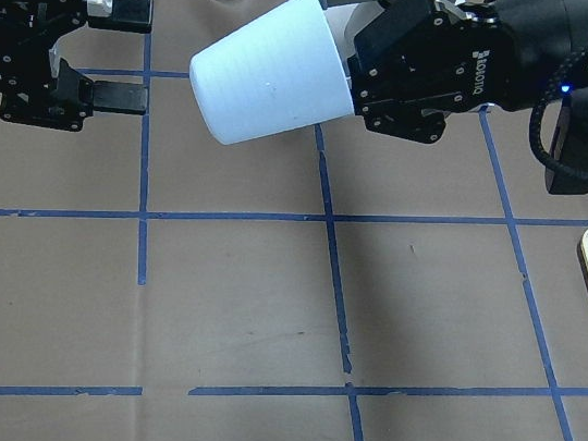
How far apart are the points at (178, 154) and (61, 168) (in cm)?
15.6
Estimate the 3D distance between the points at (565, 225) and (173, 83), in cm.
56.5
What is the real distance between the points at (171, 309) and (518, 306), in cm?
42.6
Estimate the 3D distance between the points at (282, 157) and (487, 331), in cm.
34.6
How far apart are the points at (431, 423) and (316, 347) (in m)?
0.152
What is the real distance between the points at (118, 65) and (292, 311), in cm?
45.5
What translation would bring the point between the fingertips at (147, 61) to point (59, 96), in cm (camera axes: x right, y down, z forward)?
-6.2, 1.8, 1.9
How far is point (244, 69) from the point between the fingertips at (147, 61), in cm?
8.7
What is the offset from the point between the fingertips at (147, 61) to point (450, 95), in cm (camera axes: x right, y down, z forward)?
19.3, 2.7, -1.9
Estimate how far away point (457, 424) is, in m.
0.855
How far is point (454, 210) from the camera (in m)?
0.995
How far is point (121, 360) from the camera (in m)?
0.868
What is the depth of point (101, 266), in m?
0.933
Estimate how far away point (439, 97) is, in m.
0.481
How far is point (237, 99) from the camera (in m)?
0.446
